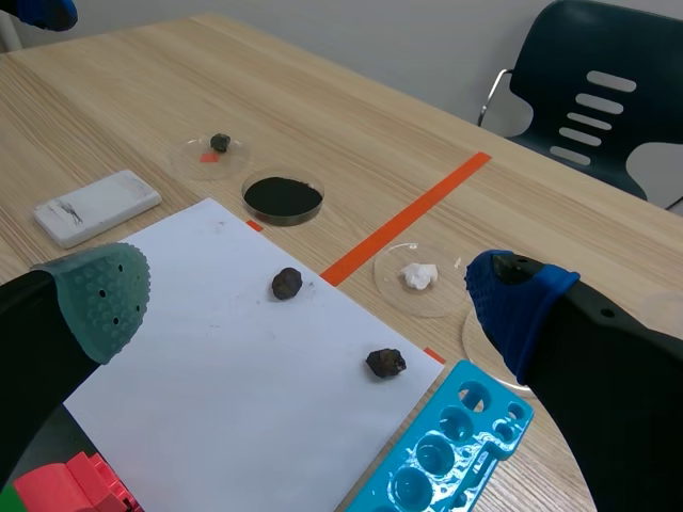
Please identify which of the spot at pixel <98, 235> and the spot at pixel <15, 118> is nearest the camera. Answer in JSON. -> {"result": "spot at pixel <98, 235>"}
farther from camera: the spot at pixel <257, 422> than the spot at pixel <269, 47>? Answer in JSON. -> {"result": false}
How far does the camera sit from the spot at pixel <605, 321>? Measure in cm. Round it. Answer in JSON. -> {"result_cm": 8}
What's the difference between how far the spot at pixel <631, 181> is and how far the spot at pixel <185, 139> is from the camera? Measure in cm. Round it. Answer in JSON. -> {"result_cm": 61}
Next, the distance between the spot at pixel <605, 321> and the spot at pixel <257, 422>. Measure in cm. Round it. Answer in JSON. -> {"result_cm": 27}
